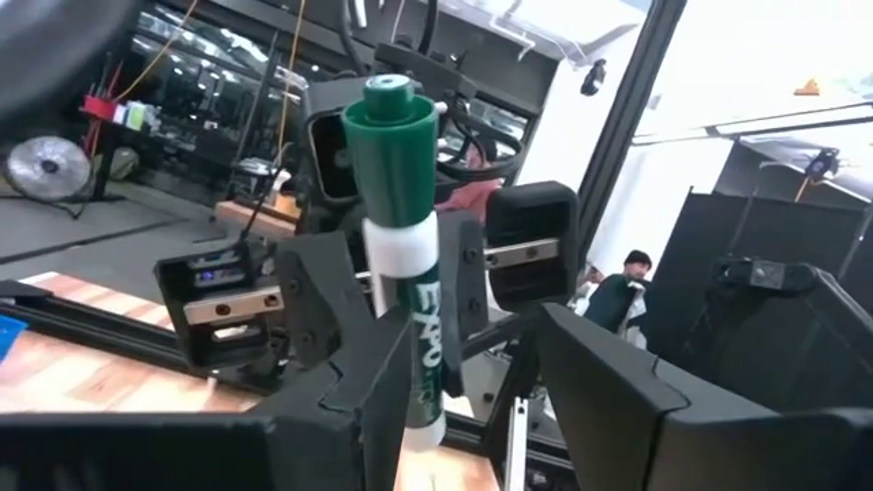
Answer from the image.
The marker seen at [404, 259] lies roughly 2.6 centimetres from the fingertips.
